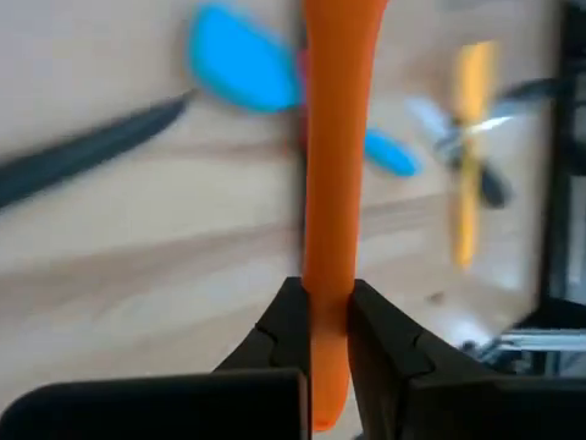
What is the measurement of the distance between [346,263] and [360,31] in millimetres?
48

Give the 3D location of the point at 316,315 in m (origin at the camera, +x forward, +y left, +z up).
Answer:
(0.081, -0.005, -0.020)

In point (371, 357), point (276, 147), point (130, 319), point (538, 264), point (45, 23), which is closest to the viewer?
point (371, 357)

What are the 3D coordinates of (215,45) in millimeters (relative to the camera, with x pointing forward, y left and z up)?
(191, 38, 84)

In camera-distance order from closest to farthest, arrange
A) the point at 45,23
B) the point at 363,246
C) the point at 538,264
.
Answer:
the point at 45,23 → the point at 363,246 → the point at 538,264

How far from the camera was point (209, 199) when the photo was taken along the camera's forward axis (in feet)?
0.696

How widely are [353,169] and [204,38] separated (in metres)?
0.140

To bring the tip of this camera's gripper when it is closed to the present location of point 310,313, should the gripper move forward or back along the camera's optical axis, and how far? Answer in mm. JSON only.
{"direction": "back", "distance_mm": 27}

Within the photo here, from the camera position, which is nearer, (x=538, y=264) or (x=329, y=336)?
(x=329, y=336)

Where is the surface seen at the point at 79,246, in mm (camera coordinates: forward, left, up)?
(175, 95, -12)

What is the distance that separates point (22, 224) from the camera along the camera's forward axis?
160 mm

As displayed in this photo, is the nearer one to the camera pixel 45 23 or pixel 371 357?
pixel 371 357

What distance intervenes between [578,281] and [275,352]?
0.601 m

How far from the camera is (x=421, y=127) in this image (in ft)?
1.070

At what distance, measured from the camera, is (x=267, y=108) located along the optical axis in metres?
0.218

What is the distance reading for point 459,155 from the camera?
1.182 feet

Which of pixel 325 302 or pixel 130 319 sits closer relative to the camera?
pixel 325 302

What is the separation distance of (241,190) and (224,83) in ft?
0.189

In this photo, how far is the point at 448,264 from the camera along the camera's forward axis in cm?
38.3

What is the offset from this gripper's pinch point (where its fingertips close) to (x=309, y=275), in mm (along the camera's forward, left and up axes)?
(-17, 5, 7)

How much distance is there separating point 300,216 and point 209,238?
0.214ft

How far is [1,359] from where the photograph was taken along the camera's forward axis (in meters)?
0.161

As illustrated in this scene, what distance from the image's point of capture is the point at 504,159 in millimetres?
432

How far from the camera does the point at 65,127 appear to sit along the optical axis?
0.165 m

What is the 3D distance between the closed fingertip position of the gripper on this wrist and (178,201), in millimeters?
118

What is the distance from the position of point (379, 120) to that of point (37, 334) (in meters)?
0.245

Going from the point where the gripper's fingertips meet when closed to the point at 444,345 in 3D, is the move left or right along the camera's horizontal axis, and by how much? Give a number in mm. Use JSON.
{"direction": "right", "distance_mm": 17}
